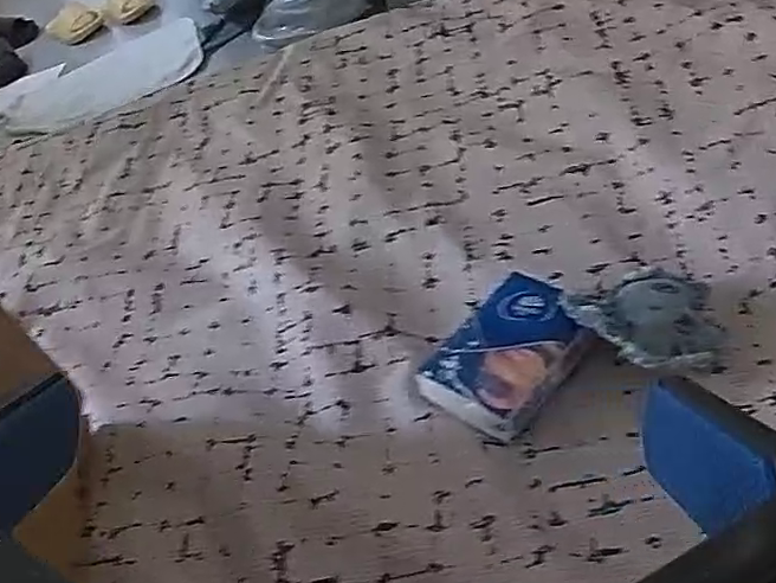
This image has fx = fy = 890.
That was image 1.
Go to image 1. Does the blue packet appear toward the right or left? right
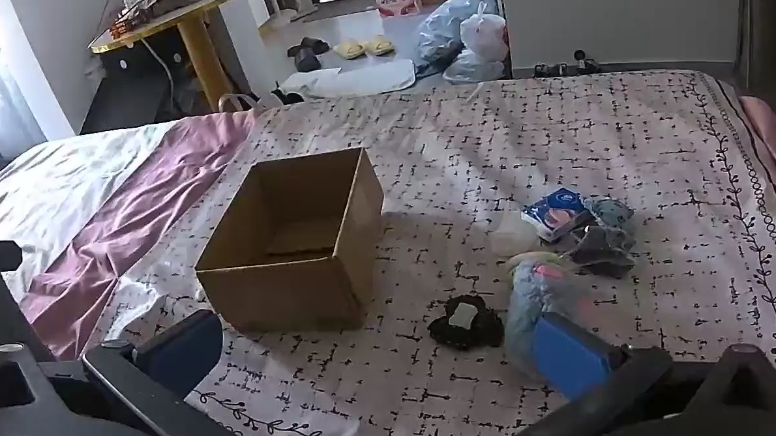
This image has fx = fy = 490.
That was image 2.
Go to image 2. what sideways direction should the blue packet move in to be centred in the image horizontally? left
